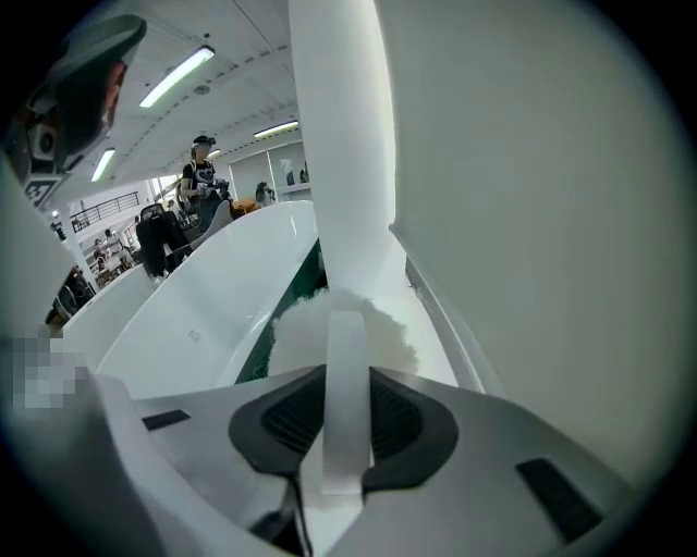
The distance from the camera to the surface at (248, 387) is 67mm.
The range from the camera to the surface at (417, 281) is 424mm.
The actual distance between the surface at (248, 387) and the surface at (256, 184) is close to 5816mm.
For the surface at (257, 140) versus the surface at (256, 184), the deeper object is the surface at (256, 184).
In this photo, of the surface at (318, 160) and the surface at (273, 214), the one closer to the camera is the surface at (318, 160).
The surface at (294, 192) sits 1126mm from the camera.
